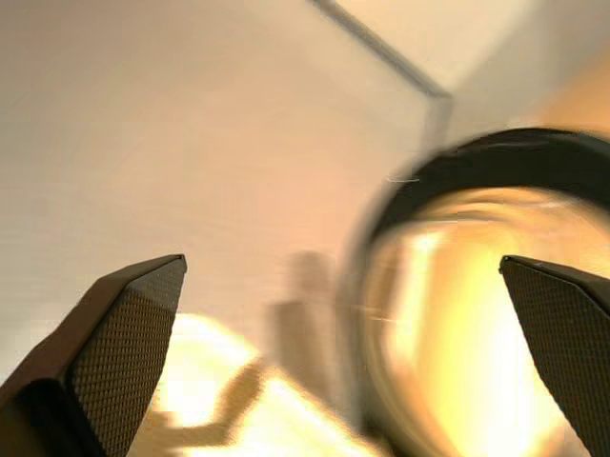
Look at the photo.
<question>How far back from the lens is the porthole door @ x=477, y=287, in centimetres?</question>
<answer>33.9 centimetres</answer>
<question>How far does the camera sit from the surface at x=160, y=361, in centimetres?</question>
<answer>9.2 centimetres</answer>
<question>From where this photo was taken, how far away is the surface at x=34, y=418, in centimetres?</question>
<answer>5.6 centimetres</answer>
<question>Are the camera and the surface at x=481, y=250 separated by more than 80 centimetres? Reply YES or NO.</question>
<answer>NO</answer>
